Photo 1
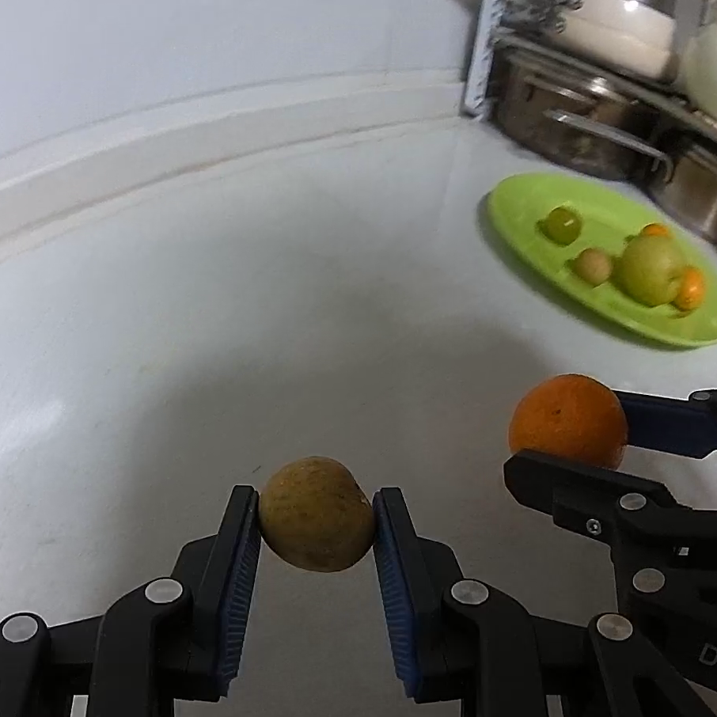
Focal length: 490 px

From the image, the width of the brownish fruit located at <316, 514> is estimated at 1.0 inches.
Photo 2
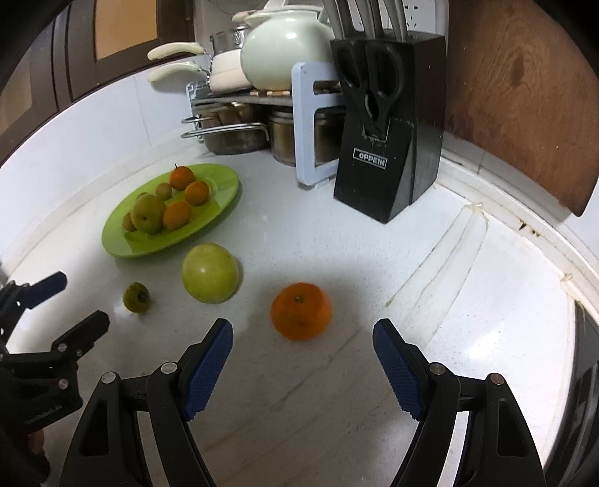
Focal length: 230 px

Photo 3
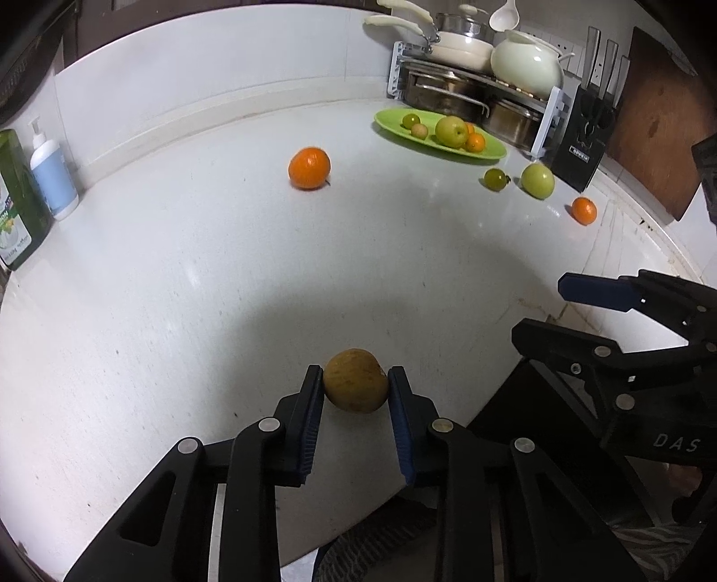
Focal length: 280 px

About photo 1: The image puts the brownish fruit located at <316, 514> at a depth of 4.0 inches.
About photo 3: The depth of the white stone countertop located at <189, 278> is 6.9 inches.
